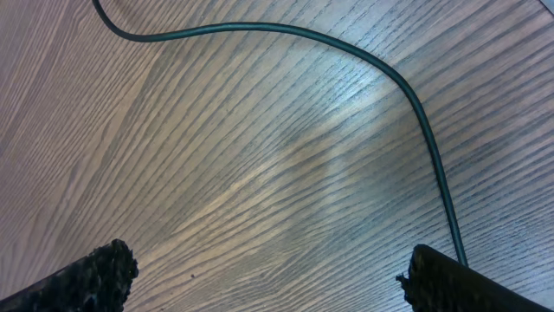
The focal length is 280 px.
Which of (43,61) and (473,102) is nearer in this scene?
(473,102)

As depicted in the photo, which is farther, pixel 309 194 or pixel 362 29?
pixel 309 194

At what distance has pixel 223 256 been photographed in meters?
0.243

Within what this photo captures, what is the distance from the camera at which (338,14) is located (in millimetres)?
171

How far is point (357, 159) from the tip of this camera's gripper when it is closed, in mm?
110

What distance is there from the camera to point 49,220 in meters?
0.330

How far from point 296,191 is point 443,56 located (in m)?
0.123

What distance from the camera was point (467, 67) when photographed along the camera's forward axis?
15.3 cm

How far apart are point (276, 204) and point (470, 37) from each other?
158 millimetres

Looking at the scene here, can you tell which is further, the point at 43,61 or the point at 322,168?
the point at 43,61

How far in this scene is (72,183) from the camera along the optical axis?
0.300 m

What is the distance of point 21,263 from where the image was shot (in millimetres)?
375

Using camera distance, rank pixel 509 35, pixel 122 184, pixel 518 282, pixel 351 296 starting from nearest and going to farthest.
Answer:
pixel 509 35 < pixel 518 282 < pixel 351 296 < pixel 122 184

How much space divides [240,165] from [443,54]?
151mm

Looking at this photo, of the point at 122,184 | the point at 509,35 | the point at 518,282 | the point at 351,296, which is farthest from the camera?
the point at 122,184

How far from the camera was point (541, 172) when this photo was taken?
0.150 meters

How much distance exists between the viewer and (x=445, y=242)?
0.574ft

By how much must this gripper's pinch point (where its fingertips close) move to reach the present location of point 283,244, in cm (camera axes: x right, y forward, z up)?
(0.7, 12.4, -3.5)

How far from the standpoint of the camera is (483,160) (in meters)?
0.159

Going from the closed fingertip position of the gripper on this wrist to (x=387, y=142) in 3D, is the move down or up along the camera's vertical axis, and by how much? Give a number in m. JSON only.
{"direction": "up", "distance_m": 0.043}

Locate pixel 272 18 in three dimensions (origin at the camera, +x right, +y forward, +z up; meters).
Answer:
(-0.002, 0.186, 0.091)

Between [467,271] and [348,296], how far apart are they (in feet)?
0.511

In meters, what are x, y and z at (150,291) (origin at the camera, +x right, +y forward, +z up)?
(-0.130, 0.289, -0.142)

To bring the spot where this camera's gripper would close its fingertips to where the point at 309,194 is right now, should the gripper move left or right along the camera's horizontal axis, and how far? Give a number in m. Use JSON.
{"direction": "right", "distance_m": 0.025}

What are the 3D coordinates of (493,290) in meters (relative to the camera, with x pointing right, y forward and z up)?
(0.050, 0.063, -0.031)

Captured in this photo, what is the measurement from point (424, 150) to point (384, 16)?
0.271 feet

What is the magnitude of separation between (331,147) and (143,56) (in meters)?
0.171
